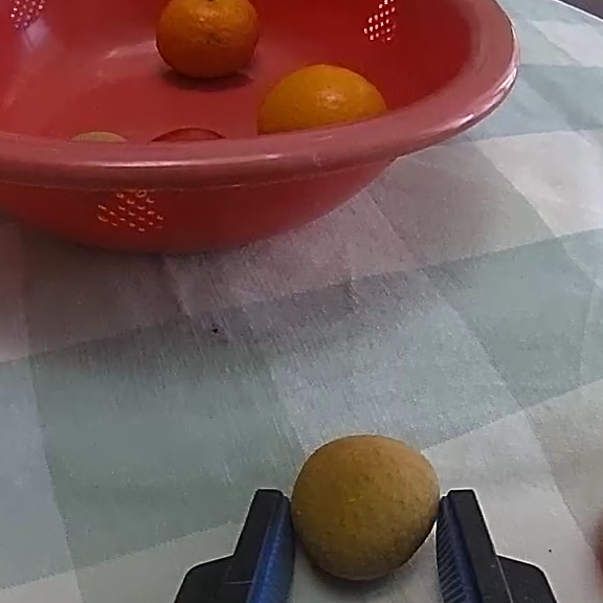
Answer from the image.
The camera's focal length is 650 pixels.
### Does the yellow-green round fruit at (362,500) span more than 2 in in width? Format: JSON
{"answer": false}

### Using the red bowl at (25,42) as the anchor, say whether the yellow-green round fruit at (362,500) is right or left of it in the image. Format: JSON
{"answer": "right"}

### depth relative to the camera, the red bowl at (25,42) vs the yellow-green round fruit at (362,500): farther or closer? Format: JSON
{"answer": "farther"}

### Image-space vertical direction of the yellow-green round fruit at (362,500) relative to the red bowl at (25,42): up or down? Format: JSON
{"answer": "down"}

